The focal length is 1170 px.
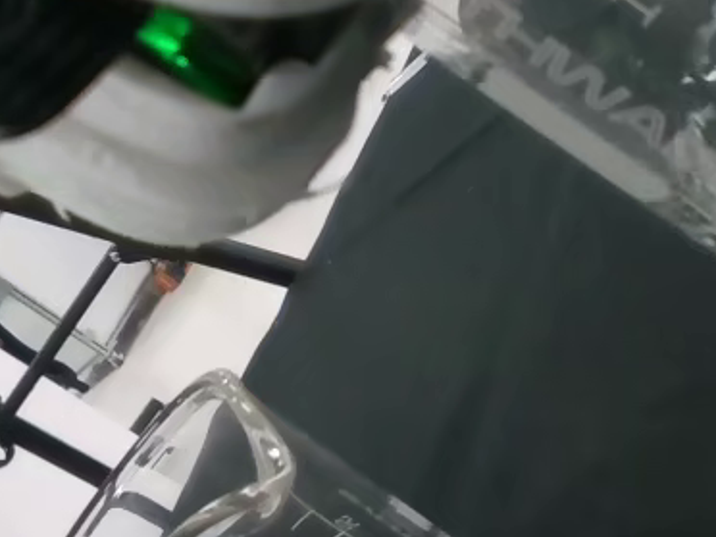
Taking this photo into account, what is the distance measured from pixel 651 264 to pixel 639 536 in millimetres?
98

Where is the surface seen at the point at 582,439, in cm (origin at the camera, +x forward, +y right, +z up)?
(29.6, 5.7, -4.4)

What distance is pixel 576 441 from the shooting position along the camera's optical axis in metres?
0.298

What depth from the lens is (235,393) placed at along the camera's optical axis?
0.676 feet

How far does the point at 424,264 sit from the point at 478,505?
18.1cm

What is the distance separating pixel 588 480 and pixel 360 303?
24.9 centimetres

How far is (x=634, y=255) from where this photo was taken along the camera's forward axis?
1.109ft

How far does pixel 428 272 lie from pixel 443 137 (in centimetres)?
13.4

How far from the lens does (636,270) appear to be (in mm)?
332

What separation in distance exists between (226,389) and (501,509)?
122 millimetres

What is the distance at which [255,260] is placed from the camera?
0.661 m

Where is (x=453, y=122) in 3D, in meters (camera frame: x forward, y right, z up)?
(0.595, 0.048, 0.074)

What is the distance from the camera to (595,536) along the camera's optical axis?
265 millimetres

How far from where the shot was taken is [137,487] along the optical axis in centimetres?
22.8

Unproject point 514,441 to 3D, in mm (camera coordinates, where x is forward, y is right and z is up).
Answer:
(325, 44, -48)

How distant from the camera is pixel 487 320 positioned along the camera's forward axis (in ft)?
1.294

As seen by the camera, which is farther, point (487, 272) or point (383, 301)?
point (383, 301)

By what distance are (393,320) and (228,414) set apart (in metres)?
0.264

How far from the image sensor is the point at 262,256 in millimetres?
663
